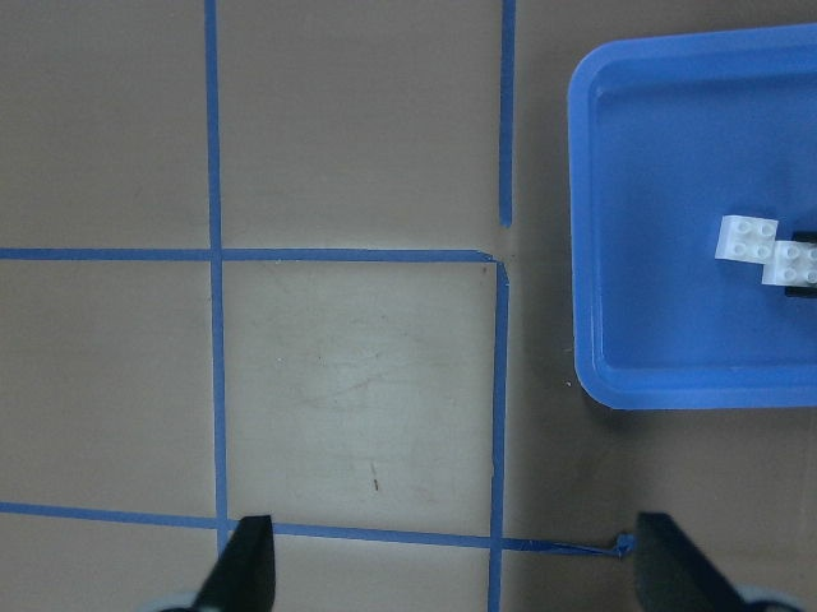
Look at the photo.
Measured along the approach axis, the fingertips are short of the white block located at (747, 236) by 279 mm.
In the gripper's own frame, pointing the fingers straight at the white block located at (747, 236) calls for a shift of 228 mm right and 79 mm up.
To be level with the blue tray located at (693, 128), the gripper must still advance 303 mm.
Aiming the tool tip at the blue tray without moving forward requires 196 mm right and 159 mm up.
